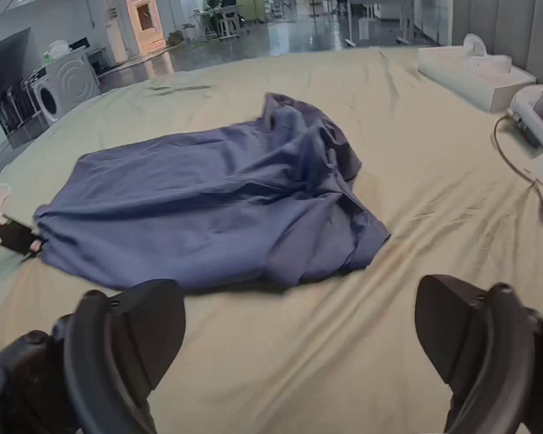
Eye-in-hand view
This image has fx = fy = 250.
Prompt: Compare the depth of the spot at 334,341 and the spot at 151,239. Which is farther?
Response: The spot at 151,239.

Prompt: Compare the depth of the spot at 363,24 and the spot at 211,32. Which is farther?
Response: The spot at 211,32.

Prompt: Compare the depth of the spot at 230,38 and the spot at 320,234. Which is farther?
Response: The spot at 230,38.

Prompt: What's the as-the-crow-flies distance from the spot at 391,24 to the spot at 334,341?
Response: 5.60 m.

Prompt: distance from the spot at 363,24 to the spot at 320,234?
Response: 3.81 m.

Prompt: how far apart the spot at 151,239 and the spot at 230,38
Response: 5.73 m.

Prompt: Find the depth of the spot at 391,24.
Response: 3.55 m.

